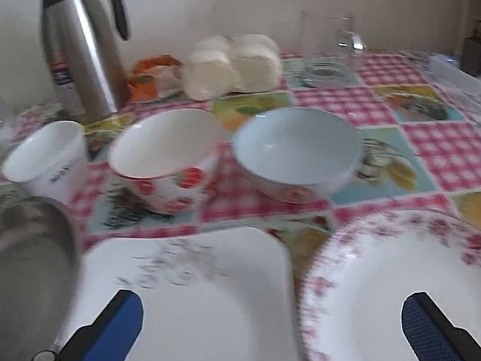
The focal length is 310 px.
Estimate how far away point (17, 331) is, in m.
0.199
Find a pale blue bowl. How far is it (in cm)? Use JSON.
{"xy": [297, 153], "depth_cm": 29.8}
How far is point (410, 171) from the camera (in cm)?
31.3
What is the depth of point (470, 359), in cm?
6.1
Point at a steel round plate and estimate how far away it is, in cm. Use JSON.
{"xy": [20, 275], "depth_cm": 24.2}
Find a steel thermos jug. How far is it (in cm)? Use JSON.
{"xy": [81, 41], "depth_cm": 36.7}
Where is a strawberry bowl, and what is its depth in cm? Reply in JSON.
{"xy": [167, 158], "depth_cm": 33.2}
